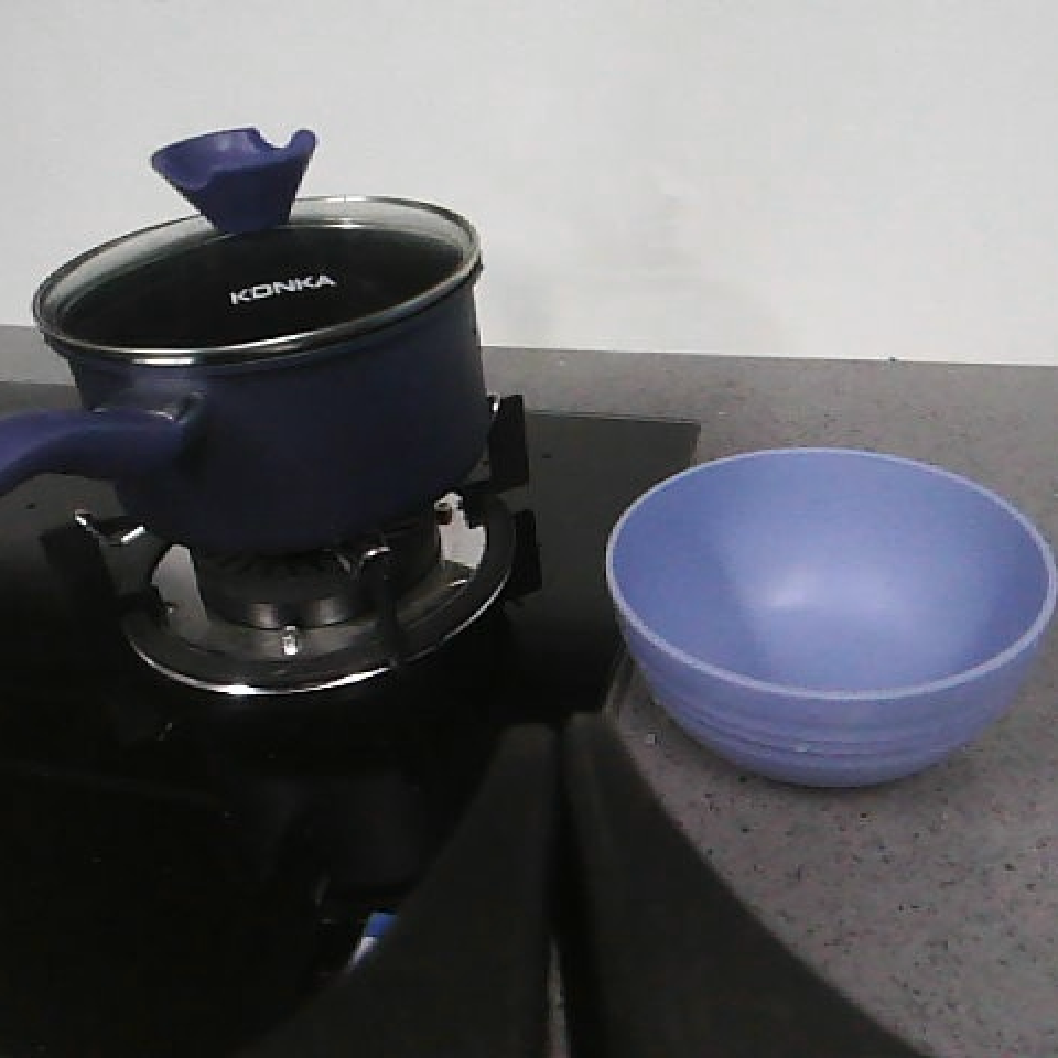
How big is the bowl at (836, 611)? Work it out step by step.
Actual size ≈ 13.2 cm
Edges: (618, 617), (1050, 617)
Size in pixels = 1050 - 618 = 432 px
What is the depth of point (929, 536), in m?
0.412
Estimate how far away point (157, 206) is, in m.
0.738
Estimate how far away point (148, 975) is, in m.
0.329
